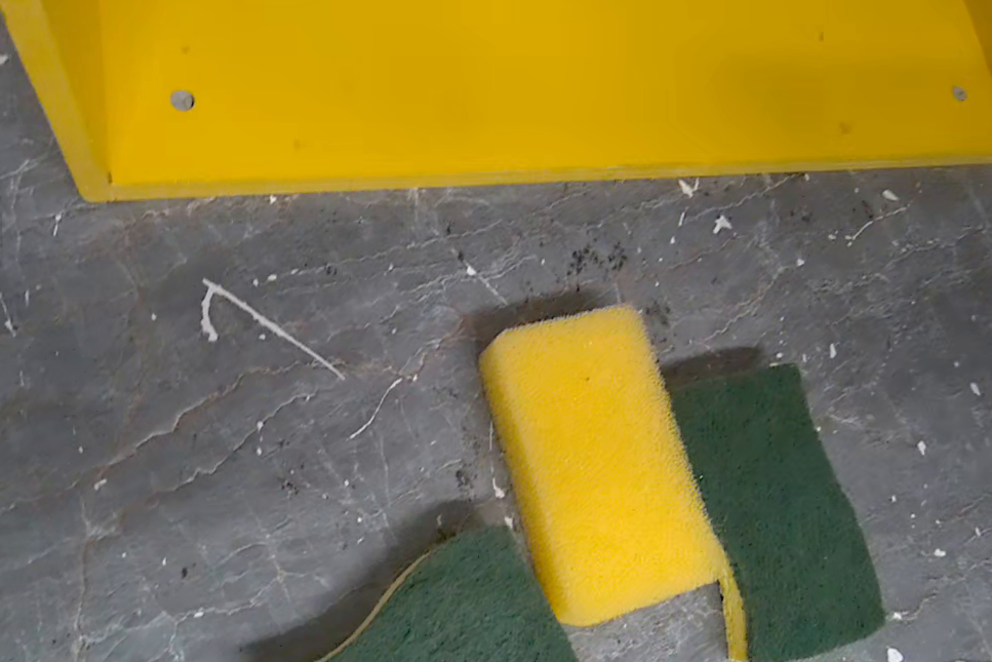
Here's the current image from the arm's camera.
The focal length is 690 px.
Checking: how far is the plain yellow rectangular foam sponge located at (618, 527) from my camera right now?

approximately 27.2 cm

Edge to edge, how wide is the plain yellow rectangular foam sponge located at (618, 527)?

approximately 7.3 cm

